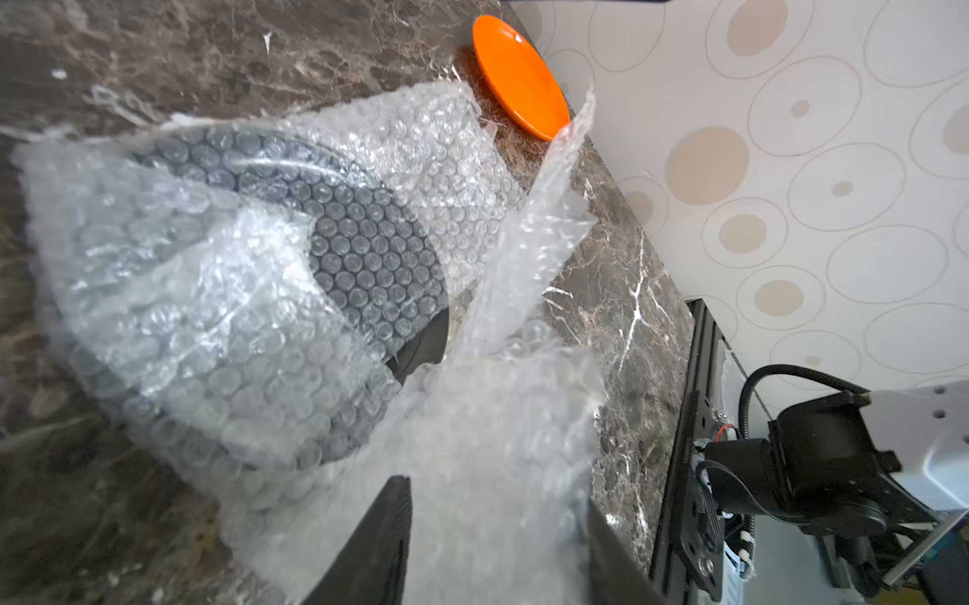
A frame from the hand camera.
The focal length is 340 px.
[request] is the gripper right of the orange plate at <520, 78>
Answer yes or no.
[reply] No
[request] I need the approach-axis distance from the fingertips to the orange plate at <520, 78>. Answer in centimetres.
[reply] Roughly 40.3 centimetres
